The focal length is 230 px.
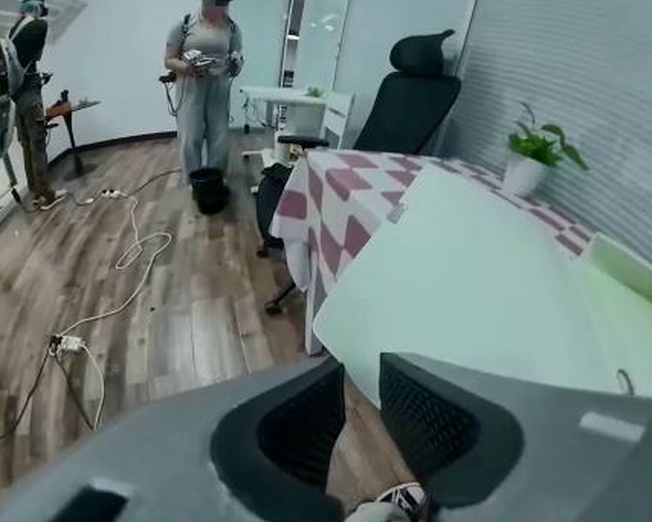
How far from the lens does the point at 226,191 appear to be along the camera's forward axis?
1.705 m

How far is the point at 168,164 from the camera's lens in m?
2.184

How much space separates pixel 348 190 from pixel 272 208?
725 mm

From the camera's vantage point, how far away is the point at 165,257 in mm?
1234

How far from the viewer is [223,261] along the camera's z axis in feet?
4.148

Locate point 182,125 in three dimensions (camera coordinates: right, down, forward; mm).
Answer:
(-994, -879, 1316)

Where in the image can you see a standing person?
[206,74]

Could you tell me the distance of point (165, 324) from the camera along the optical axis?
94.1 cm

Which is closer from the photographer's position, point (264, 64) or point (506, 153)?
point (506, 153)

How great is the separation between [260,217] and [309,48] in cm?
196.7

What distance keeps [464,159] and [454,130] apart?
128 mm

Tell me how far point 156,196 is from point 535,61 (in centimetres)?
242.2

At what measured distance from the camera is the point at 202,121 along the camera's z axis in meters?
1.367

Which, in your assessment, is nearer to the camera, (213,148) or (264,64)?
(213,148)

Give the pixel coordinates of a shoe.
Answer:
(402, 504)

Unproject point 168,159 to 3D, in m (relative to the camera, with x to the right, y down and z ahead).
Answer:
(-1.817, -1.106, 2.285)

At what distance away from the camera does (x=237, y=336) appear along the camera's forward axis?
95.1 centimetres

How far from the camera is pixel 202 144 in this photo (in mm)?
1474

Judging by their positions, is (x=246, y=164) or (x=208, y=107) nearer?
(x=208, y=107)

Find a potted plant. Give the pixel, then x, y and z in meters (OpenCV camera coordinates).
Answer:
(535, 154), at (0.485, -0.248, 0.375)
